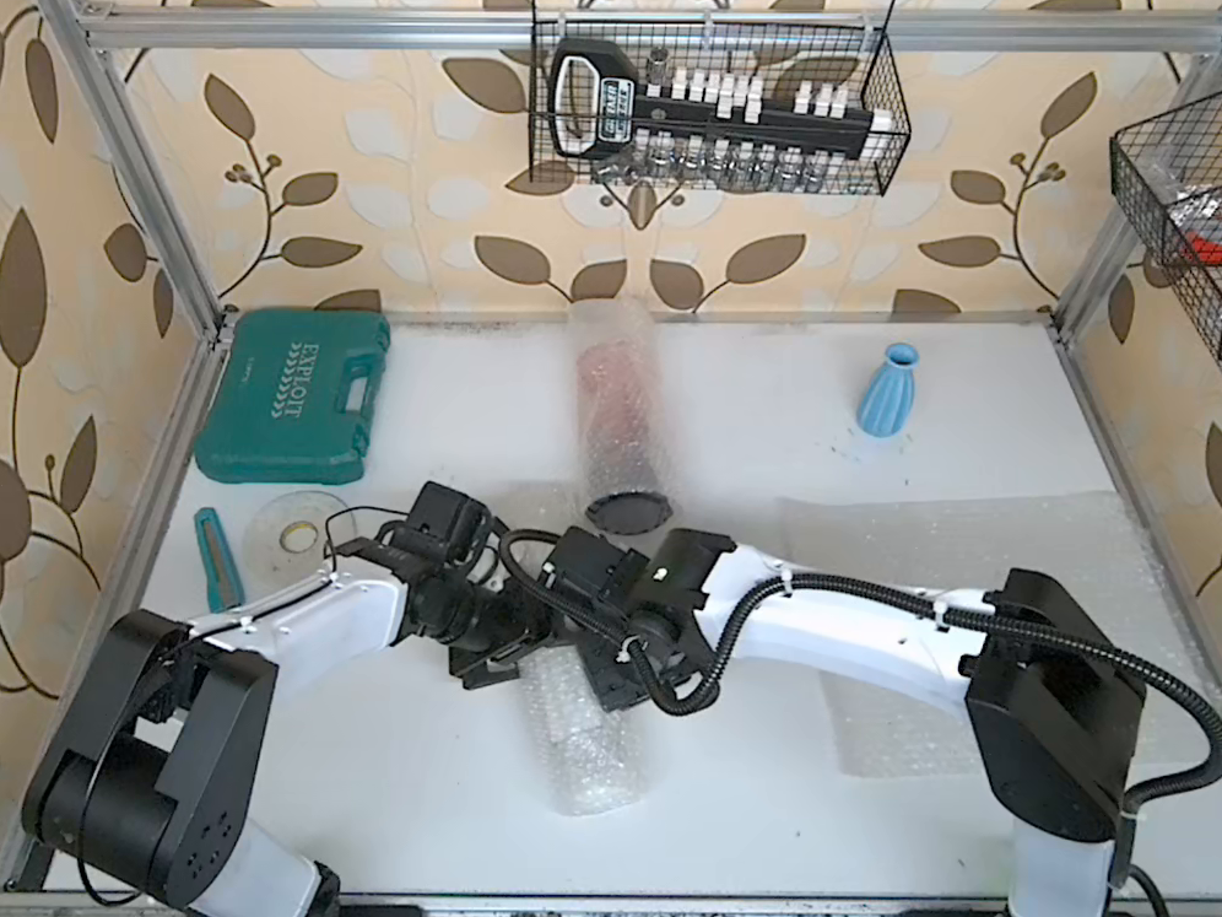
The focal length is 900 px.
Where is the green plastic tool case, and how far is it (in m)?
(293, 398), 1.080 m
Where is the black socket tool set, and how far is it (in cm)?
(692, 124), 86.2 cm
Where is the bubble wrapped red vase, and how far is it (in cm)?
(617, 355), 105.9 cm
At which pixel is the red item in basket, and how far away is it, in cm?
(1194, 247), 82.7 cm
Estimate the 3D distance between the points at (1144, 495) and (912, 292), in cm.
37.9
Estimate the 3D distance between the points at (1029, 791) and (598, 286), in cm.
86.3
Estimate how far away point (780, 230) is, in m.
1.159
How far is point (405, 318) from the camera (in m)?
1.247
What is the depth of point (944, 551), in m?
0.999
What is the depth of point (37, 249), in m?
0.905
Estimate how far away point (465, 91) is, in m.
1.008
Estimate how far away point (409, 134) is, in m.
1.043
